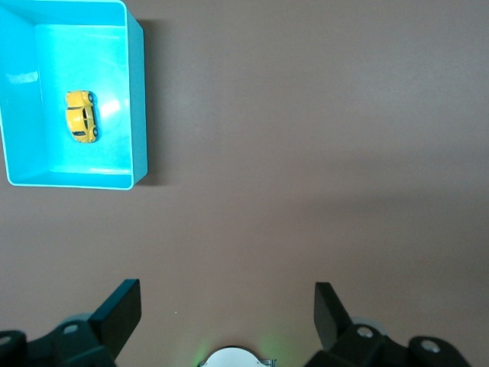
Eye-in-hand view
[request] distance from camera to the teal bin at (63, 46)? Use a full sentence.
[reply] In camera coordinates, the teal bin at (63, 46) has a depth of 594 millimeters.
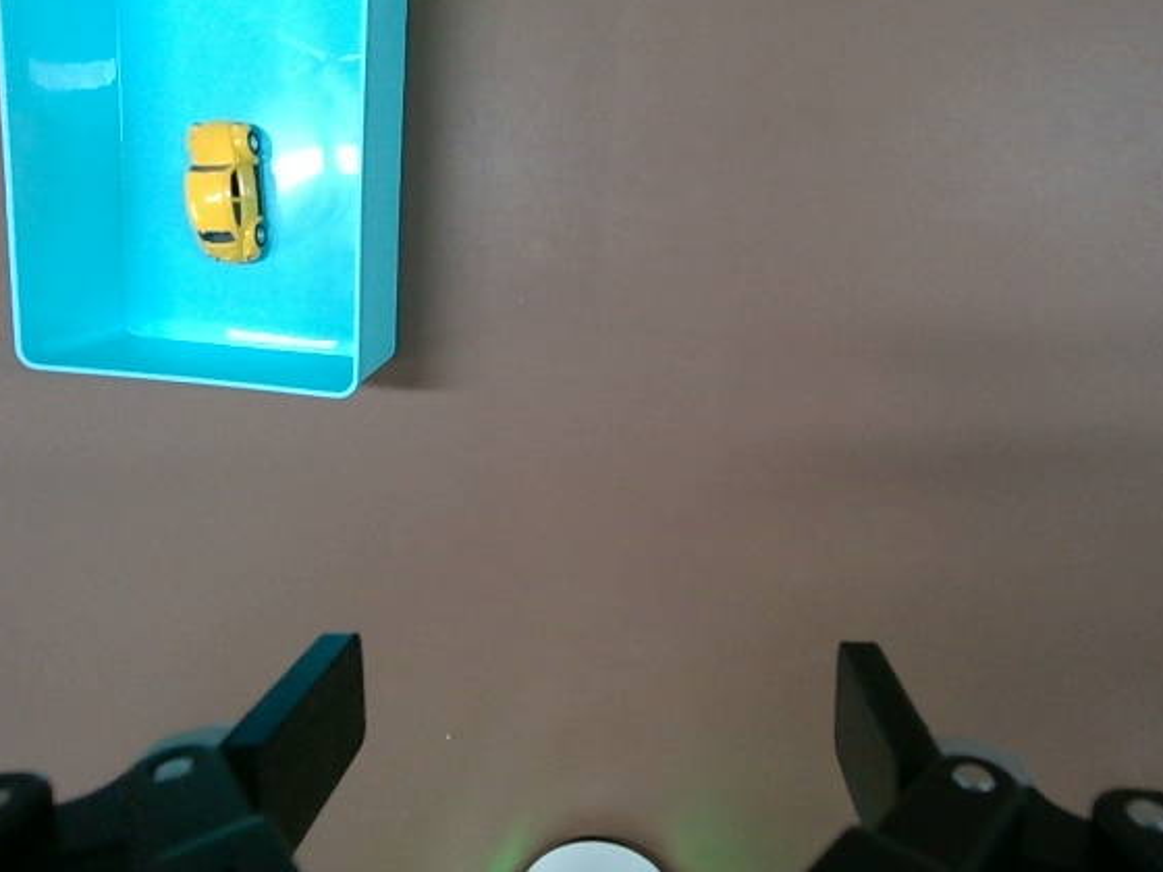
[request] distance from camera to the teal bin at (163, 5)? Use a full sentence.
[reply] In camera coordinates, the teal bin at (163, 5) has a depth of 600 millimeters.
